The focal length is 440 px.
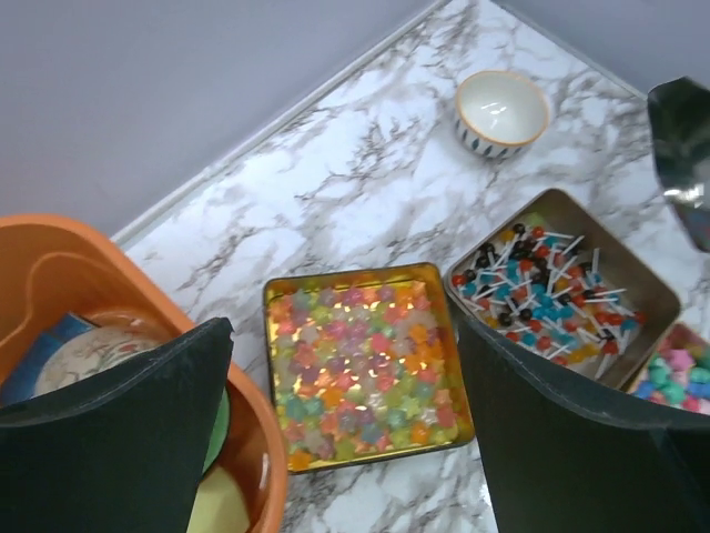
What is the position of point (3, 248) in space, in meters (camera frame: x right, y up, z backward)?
(-0.239, 0.016, -0.290)

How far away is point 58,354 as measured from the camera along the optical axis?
31.4 centimetres

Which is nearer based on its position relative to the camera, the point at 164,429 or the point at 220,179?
the point at 164,429

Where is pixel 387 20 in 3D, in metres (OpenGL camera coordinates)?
(0.042, 0.351, -0.603)

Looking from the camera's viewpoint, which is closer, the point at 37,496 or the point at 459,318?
the point at 37,496

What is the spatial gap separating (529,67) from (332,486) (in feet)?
1.97

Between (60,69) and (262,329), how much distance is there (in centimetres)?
26.7

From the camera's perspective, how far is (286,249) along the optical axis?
475mm

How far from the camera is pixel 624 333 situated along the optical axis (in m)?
0.47

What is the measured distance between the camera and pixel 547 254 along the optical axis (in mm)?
493

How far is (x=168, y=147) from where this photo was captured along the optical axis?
441mm

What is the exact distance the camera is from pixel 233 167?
1.666ft

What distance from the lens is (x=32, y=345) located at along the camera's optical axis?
334 mm

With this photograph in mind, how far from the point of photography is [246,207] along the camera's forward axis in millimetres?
490

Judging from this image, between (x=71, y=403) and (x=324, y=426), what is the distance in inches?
13.54

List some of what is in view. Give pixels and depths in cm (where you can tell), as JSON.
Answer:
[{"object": "small white bowl", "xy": [501, 109], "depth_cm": 55.1}, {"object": "orange basket", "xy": [44, 255], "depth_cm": 31.1}, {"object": "shiny metal scoop", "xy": [679, 144]}]

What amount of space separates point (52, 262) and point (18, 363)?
0.357ft

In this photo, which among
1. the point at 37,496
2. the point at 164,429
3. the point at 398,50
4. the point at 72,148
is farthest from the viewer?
the point at 398,50
